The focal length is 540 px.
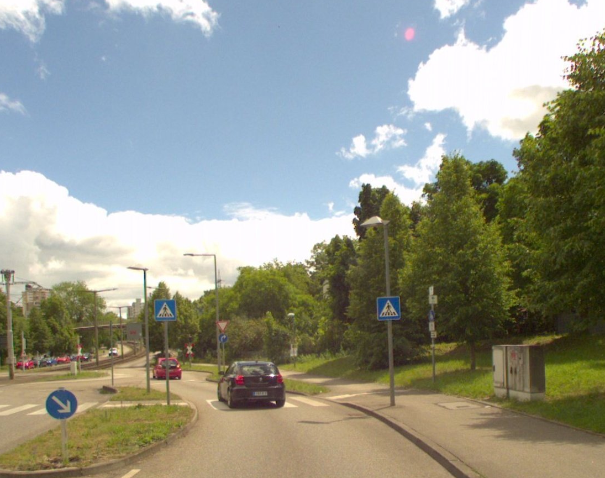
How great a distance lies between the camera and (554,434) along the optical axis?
795 centimetres

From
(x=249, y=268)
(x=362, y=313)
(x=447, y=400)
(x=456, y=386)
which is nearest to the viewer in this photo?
(x=447, y=400)

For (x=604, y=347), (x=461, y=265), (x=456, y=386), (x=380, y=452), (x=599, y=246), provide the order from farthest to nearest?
(x=604, y=347) → (x=461, y=265) → (x=456, y=386) → (x=599, y=246) → (x=380, y=452)

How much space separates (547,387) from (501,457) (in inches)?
312

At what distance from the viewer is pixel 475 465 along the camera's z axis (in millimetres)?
6243

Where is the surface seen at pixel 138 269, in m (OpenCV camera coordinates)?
(-6.19, 1.20, 20.49)

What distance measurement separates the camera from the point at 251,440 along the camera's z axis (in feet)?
30.3

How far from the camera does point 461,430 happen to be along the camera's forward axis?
8990mm

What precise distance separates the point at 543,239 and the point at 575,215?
95 cm

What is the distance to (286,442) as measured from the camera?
891cm

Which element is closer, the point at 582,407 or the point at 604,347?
the point at 582,407

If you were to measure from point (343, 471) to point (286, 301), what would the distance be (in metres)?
53.6

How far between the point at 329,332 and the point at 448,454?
37.6 m

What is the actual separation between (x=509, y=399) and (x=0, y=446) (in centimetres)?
1101

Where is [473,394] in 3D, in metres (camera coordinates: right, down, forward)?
(4.79, 4.24, 14.42)

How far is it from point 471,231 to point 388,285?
23.1 ft

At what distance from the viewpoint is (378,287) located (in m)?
26.8

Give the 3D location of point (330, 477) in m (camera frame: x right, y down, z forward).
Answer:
(0.37, 2.96, 6.38)

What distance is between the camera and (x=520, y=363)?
12.7 meters

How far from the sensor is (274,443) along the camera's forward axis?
8763mm

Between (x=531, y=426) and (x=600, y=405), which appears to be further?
(x=600, y=405)

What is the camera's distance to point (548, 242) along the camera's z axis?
12.4 meters

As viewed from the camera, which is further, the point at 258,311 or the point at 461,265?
the point at 258,311
